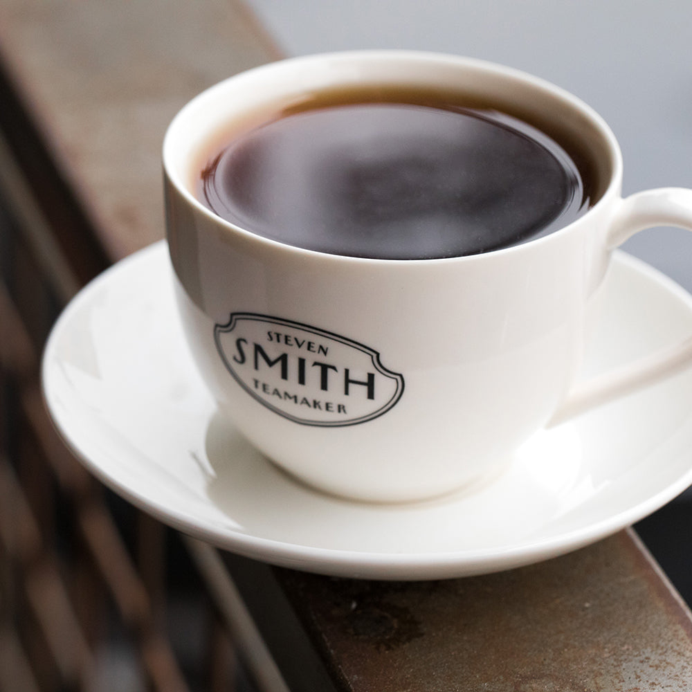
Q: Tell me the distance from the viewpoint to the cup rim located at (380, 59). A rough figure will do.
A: Approx. 30 centimetres
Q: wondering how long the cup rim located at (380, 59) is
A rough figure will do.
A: Approx. 9 centimetres
